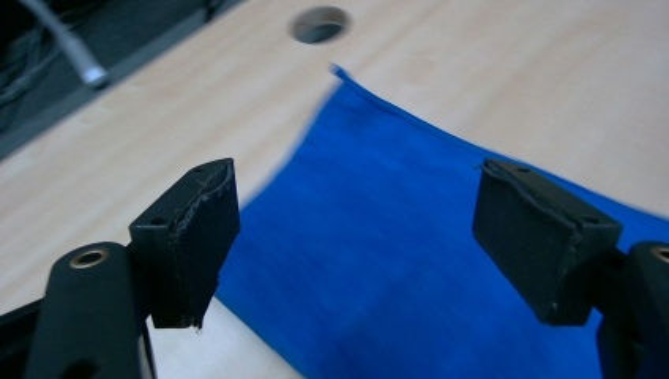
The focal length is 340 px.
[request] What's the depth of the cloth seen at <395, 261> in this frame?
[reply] around 17.5 cm
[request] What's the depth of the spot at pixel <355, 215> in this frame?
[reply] around 19.1 cm
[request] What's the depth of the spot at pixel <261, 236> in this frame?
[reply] around 19.3 cm
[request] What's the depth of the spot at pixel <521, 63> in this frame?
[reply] around 23.0 cm
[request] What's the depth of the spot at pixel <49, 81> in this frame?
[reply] around 141.4 cm
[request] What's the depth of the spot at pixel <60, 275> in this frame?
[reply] around 6.1 cm
